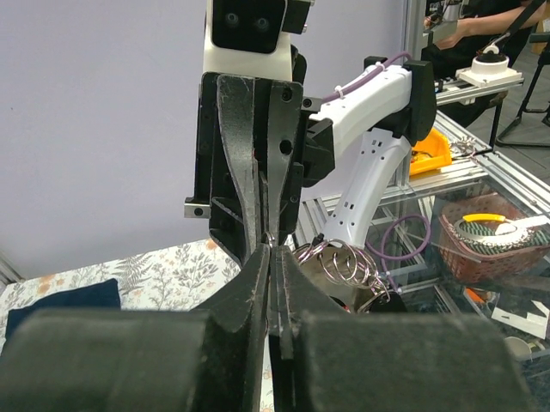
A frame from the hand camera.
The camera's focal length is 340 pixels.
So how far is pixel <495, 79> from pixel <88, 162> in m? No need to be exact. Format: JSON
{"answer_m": 1.31}
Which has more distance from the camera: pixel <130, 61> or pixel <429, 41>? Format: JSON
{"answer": "pixel <429, 41>"}
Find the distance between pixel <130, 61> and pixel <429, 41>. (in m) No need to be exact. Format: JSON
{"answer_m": 0.68}
